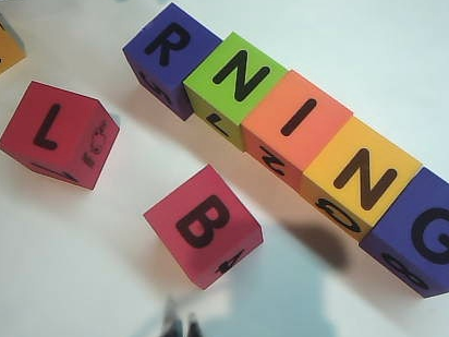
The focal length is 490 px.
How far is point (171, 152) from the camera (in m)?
0.363
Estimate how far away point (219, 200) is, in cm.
29.5
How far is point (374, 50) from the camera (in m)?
0.379
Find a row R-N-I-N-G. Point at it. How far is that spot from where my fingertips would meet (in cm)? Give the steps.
Where the fingertips would meet: at (183, 334), depth: about 9.6 cm
Row R-N-I-N-G: at (311, 148), depth: about 30.2 cm
Forward = object depth - fingertip depth = 30.2 - 9.6 = 20.6 cm
Right of the fingertips: about 5.9 cm
Down from the fingertips: about -3.2 cm
Total distance = sqrt(forward^2 + right^2 + down^2) = sqrt(20.6^2 + 5.9^2 + (-3.2)^2) = 21.7 cm
